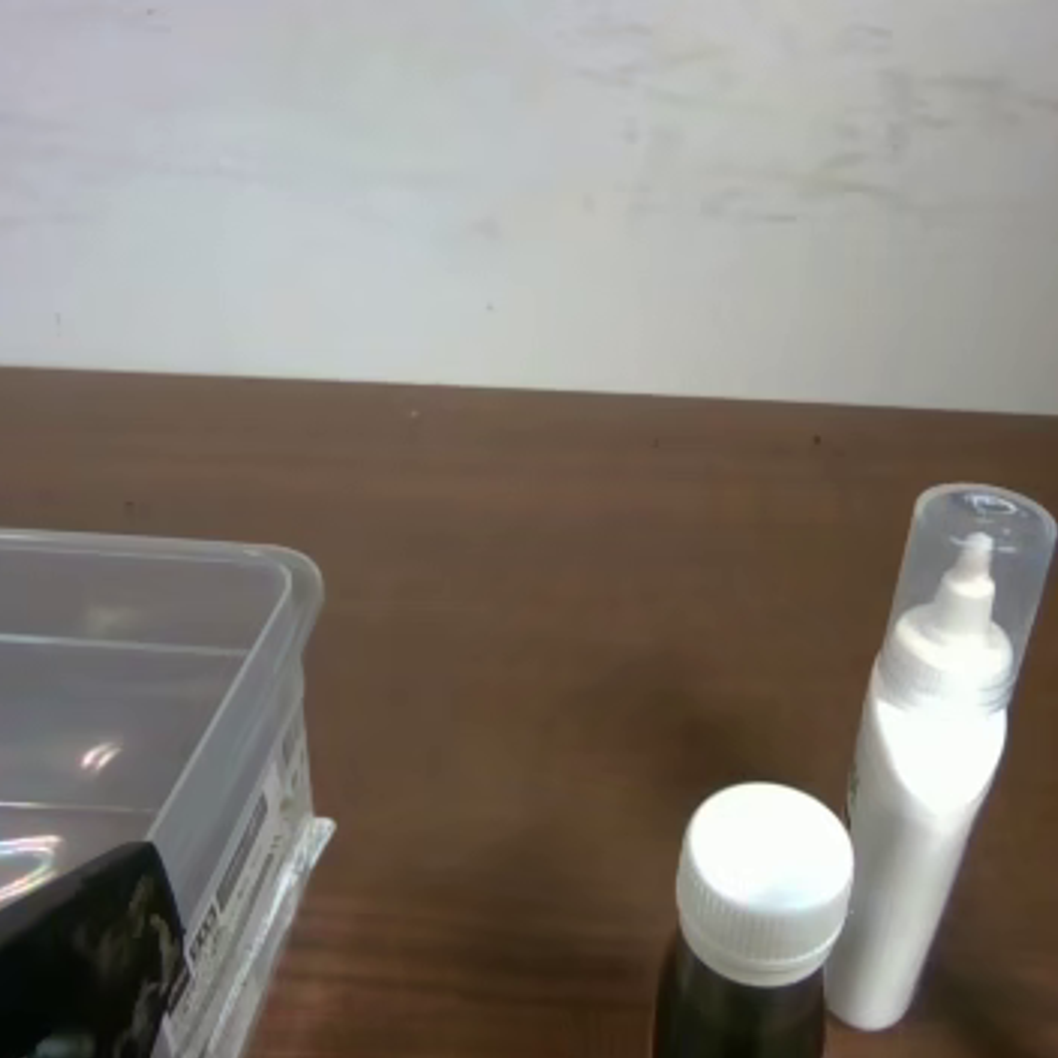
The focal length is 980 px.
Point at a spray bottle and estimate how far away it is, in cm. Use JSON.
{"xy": [984, 536], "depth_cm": 20.6}
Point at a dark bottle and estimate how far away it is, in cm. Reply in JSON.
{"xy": [767, 852], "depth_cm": 16.6}
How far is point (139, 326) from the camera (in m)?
0.600
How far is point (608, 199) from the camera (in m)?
0.558
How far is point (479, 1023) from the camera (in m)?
0.253
